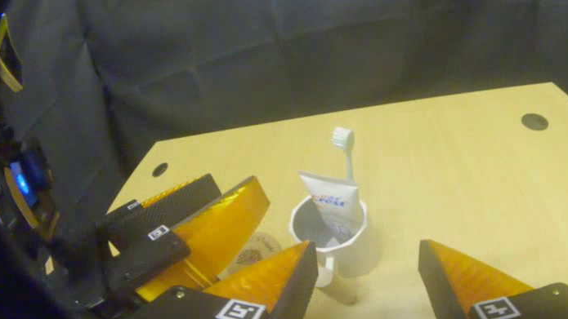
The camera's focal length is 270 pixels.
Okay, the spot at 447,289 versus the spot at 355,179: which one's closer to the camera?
The spot at 447,289.
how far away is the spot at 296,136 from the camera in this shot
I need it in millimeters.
Around 539 millimeters.
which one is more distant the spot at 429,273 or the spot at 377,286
The spot at 377,286.
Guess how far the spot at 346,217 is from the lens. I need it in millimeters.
Around 198 millimeters.
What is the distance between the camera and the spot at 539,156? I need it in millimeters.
Around 252 millimeters.
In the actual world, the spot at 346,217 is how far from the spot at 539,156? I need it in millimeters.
Around 335 millimeters.
